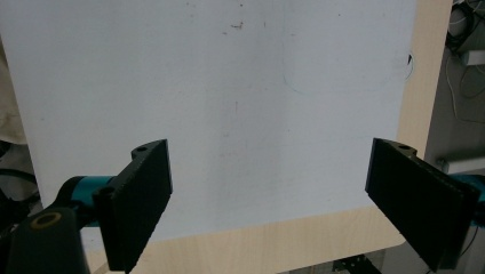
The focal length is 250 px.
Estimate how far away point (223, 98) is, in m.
0.311
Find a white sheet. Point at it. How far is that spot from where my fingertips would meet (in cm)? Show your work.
Where the fingertips would meet: at (261, 151), depth ≈ 11.2 cm
White sheet: at (229, 86), depth ≈ 30.9 cm
Ahead = object depth − fingertip depth = 30.9 − 11.2 = 19.7 cm
Right of the fingertips ≈ -2.5 cm
Down from the fingertips ≈ -6.9 cm
Distance = √(ahead² + right² + down²) = √(19.7² + (-2.5)² + (-6.9)²) = 21.0 cm
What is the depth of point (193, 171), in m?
0.326
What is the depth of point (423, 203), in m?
0.080
